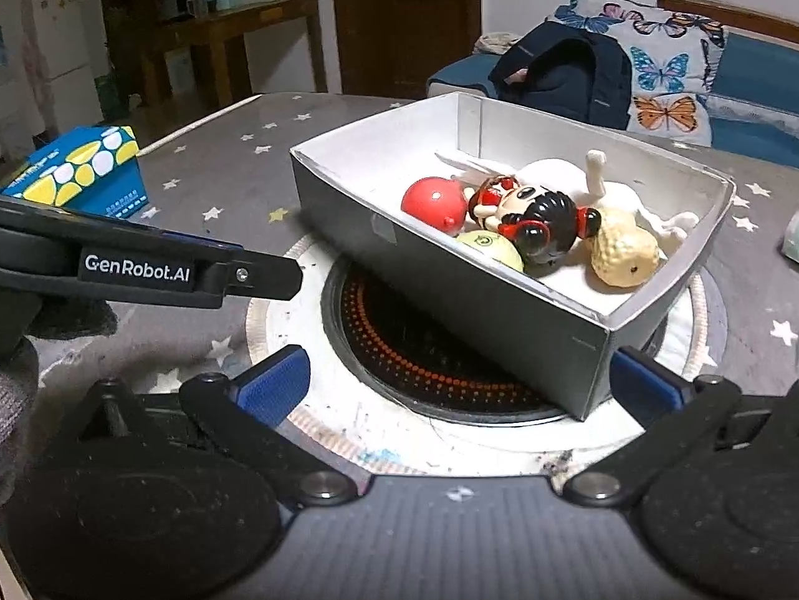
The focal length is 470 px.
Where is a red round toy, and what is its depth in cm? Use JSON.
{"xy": [436, 201], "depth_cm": 32.6}
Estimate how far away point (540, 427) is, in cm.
22.2
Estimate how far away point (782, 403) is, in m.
0.071
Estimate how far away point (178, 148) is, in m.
0.581
